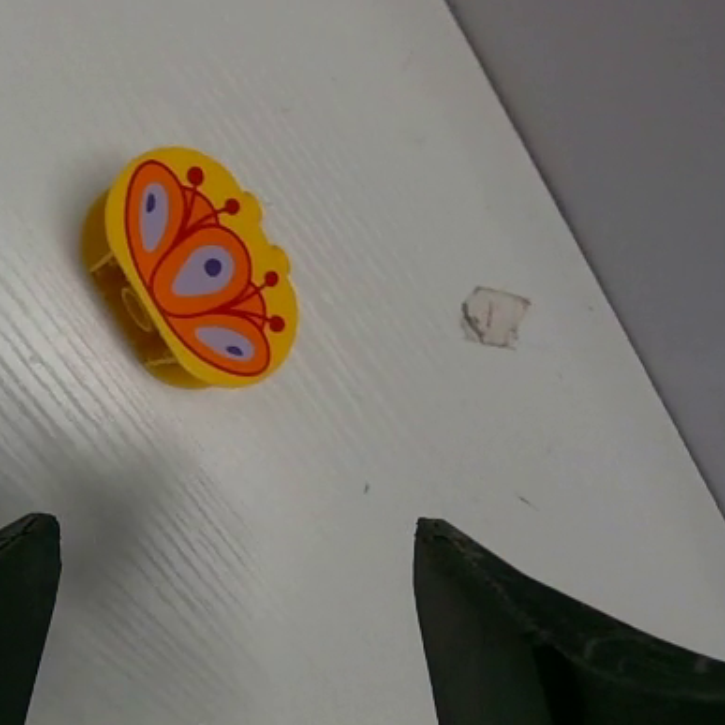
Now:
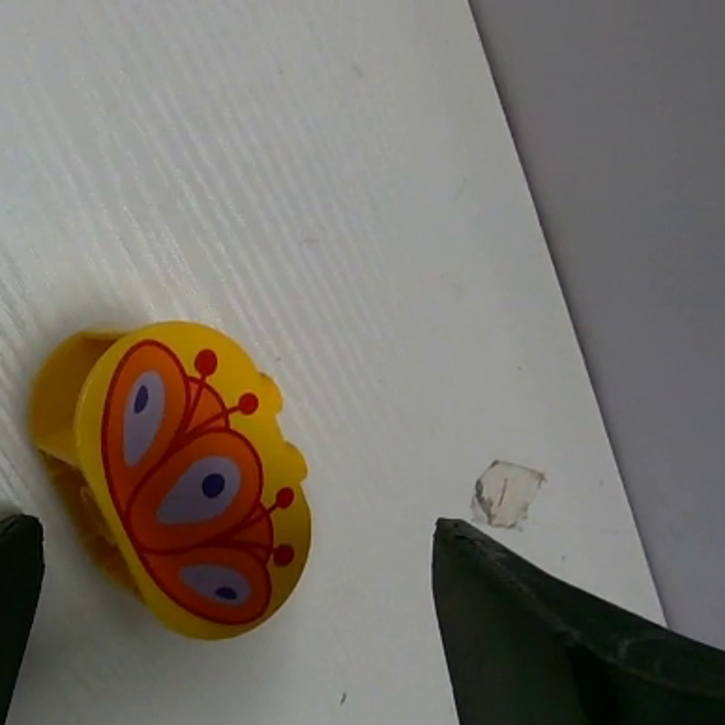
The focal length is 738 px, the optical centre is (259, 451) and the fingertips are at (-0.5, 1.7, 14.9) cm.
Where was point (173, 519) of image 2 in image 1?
[185, 292]
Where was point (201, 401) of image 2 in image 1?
[195, 204]
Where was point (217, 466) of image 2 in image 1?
[214, 252]
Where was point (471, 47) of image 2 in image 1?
out of view
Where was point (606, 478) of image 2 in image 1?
[594, 304]
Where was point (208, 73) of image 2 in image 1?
out of view
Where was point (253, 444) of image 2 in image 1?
[240, 237]
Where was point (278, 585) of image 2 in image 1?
[275, 347]
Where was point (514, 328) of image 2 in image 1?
[477, 173]
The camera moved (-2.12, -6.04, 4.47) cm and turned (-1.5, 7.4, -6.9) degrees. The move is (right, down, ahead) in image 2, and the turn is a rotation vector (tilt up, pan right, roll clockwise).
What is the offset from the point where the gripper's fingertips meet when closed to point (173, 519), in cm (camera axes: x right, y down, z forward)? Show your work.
In image 1: (185, 292)
Lens distortion: small
Without the rotation = (185, 292) rotated by (1.5, -7.4, 6.9) degrees = (108, 254)
Parallax in y = 254 - 519 = -265 px
Pixels from centre = 254 - 451 = -197 px
Depth = (focal length * move down - pixels from centre * move ahead) / parallax = (738 * (-6.04) - (-197) * 4.47) / (-265) = (-4457.52 - (-880.59)) / (-265) = -3576.93 / (-265) = 13.5 cm
Right of the camera = (x - centre x) * depth / focal length = (173 - 259) * 13.5 / 738 = -1.6 cm
Down from the camera = (y - centre y) * depth / focal length = (519 - 451) * 13.5 / 738 = 1.2 cm
Offset = (right, down, depth) - fingertips = (-1.6, 1.2, 13.5) - (-0.5, 1.7, 14.9) = (-1.1, -0.5, -1.4) cm
Between the fingers? maybe
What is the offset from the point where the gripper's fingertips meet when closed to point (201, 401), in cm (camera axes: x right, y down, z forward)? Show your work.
In image 1: (195, 204)
Lens distortion: small
Without the rotation = (195, 204) rotated by (1.5, -7.4, 6.9) degrees = (129, 166)
Parallax in y = 166 - 401 = -235 px
Pixels from centre = 166 - 451 = -285 px
Depth = (focal length * move down - pixels from centre * move ahead) / parallax = (738 * (-6.04) - (-285) * 4.47) / (-235) = (-4457.52 - (-1273.95)) / (-235) = -3183.57 / (-235) = 13.5 cm
Right of the camera = (x - centre x) * depth / focal length = (201 - 259) * 13.5 / 738 = -1.1 cm
Down from the camera = (y - centre y) * depth / focal length = (401 - 451) * 13.5 / 738 = -0.9 cm
Offset = (right, down, depth) - fingertips = (-1.1, -0.9, 13.5) - (-0.5, 1.7, 14.9) = (-0.6, -2.6, -1.4) cm
Between the fingers? no
